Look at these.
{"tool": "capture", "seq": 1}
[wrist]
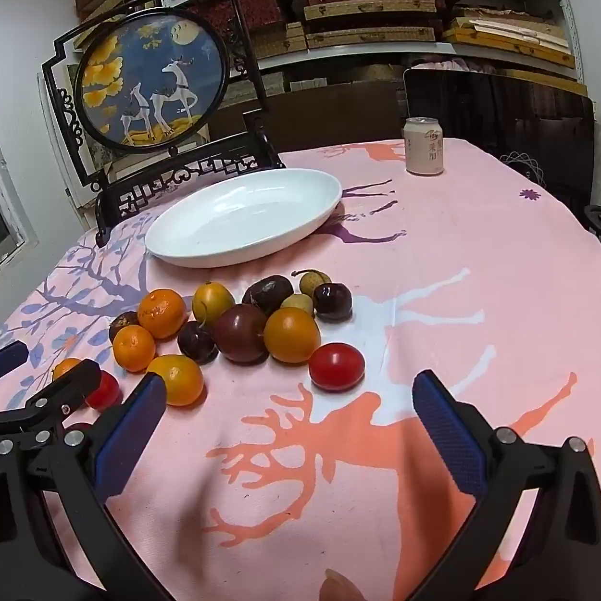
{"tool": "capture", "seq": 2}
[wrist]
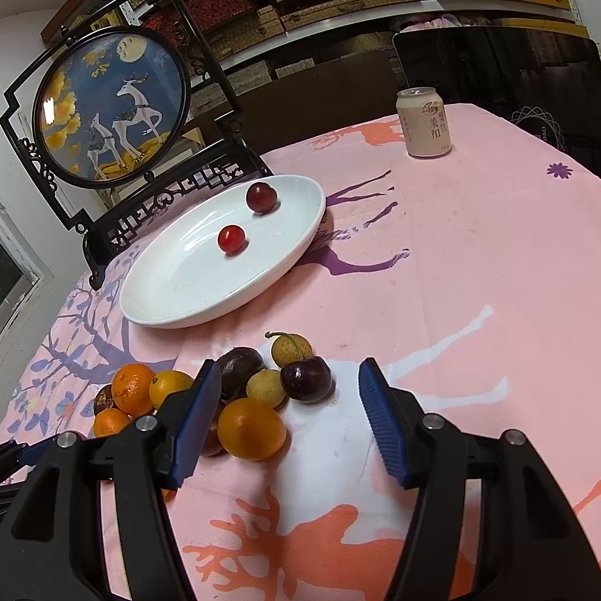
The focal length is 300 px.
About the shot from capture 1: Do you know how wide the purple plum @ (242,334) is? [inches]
1.4 inches
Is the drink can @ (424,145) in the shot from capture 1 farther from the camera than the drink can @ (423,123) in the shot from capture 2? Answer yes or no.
Yes
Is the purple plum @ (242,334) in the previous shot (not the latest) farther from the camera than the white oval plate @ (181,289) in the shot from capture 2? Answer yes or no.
No
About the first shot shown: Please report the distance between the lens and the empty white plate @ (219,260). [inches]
10.6 inches
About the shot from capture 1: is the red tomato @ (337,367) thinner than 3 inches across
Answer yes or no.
Yes
